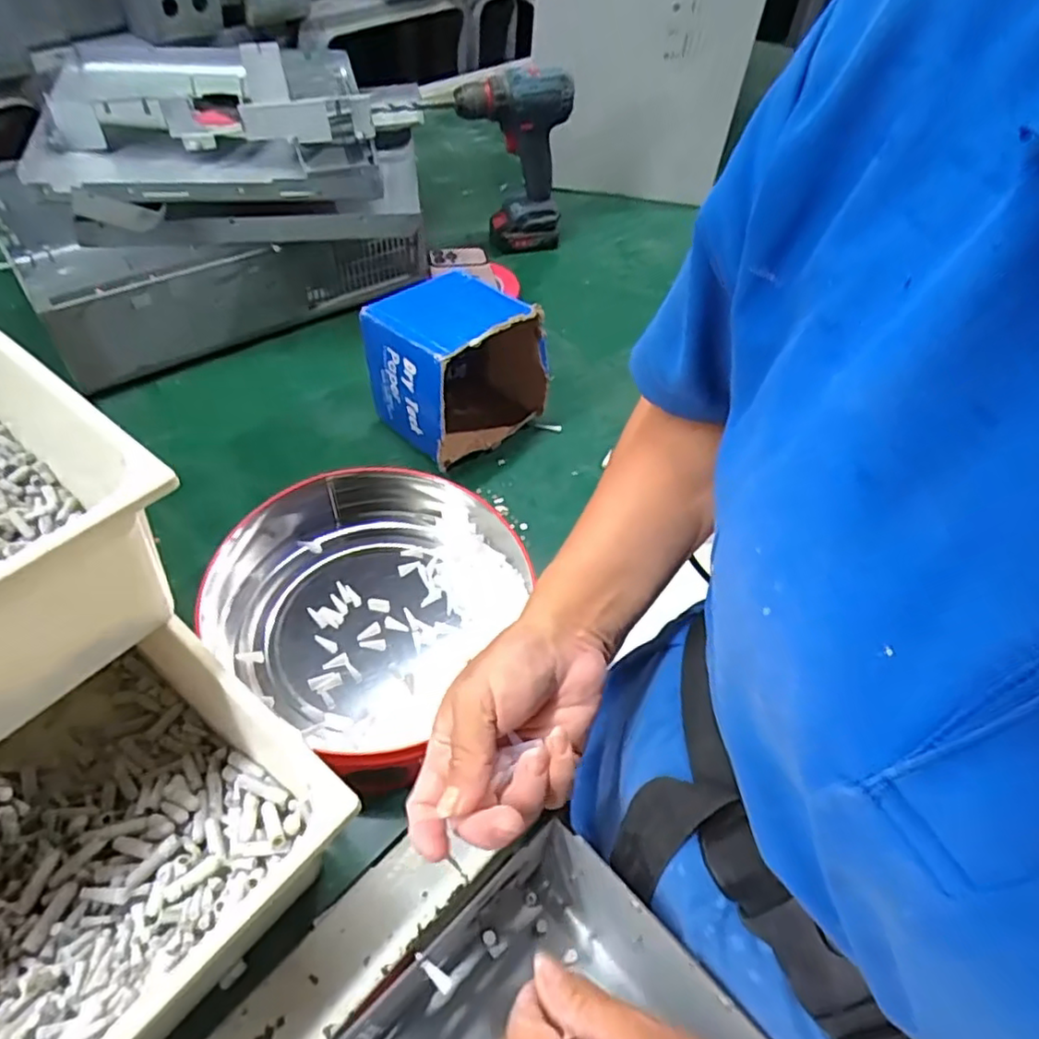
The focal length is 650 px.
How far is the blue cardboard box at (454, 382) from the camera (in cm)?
64.3
